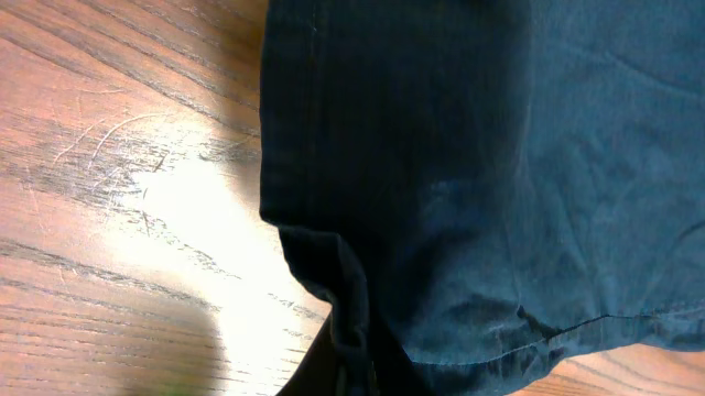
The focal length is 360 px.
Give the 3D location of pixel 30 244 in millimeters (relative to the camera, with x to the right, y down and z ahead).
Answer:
(-127, 18, 138)

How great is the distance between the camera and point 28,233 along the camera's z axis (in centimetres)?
13.6

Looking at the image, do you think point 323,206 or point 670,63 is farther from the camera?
point 670,63

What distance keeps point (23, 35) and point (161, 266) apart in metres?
0.095

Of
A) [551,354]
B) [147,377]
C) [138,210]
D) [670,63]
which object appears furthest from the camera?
[551,354]

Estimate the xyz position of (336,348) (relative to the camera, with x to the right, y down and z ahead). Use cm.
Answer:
(-0.4, 2.9, 6.9)

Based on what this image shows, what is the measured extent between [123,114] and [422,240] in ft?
0.462

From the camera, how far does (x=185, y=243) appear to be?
154 millimetres

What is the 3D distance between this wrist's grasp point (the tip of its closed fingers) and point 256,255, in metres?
0.083

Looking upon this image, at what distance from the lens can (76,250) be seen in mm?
143

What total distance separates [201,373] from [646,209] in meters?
0.288

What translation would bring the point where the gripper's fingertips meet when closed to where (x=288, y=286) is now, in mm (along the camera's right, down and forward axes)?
(-32, 9, 79)

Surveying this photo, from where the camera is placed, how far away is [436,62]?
0.155m

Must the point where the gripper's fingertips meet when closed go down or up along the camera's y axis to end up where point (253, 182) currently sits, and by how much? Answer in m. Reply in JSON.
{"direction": "up", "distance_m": 0.041}

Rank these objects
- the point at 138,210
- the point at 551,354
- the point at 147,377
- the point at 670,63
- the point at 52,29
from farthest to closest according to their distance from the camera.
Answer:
the point at 551,354, the point at 670,63, the point at 147,377, the point at 138,210, the point at 52,29

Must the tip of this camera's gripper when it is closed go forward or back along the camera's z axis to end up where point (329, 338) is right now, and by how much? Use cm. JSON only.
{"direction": "back", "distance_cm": 2.3}

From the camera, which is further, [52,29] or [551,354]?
[551,354]

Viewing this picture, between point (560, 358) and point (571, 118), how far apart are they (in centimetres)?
16.5

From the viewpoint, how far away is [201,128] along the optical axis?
5.50 inches

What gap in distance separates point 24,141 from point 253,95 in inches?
3.22

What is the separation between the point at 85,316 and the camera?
0.154 m

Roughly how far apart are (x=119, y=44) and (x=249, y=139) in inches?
2.12

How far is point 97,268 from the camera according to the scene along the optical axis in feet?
0.485

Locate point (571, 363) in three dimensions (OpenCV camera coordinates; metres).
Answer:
(0.156, 0.119, 0.256)

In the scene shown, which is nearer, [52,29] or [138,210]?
[52,29]

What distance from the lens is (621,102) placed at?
19.7 cm

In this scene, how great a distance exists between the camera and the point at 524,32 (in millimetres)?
161
